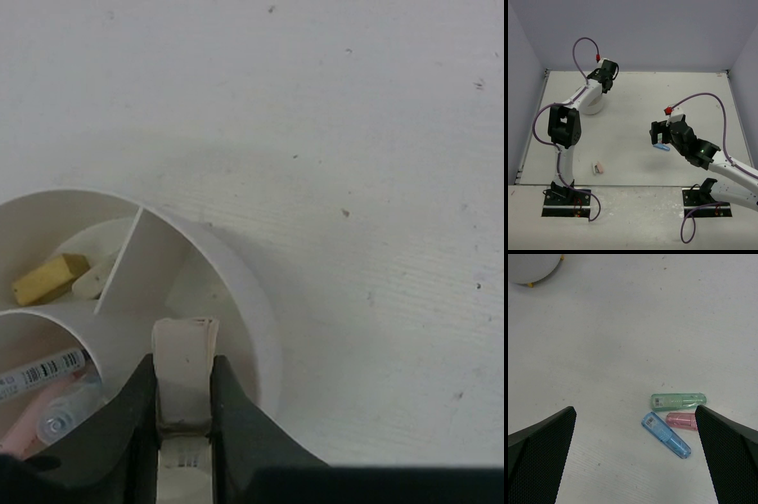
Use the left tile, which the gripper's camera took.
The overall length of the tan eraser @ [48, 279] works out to 3.9 cm.
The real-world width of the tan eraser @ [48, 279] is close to 1.7 cm.
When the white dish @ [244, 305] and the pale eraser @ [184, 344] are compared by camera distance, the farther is the white dish.
